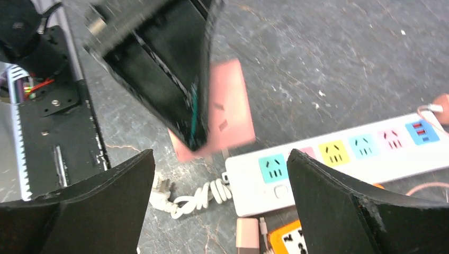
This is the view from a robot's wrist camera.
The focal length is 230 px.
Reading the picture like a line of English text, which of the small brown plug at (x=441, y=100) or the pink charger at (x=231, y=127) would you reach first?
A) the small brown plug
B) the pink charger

B

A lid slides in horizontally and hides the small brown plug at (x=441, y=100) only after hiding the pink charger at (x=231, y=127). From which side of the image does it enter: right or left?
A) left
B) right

A

